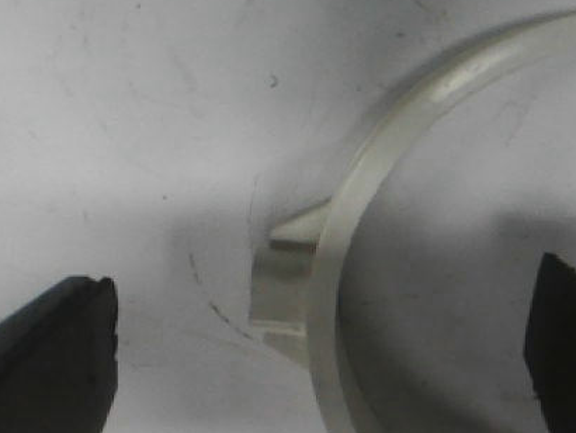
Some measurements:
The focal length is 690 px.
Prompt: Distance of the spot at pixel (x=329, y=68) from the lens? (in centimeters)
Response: About 14 cm

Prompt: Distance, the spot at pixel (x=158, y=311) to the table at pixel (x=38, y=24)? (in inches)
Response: About 3 in

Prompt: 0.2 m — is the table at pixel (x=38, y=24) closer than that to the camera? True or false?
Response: True

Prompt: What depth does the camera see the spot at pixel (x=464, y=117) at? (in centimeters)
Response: About 14 cm

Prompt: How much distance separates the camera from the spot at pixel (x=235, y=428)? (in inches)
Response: About 6 in

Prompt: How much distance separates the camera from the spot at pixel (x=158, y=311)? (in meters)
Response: About 0.16 m

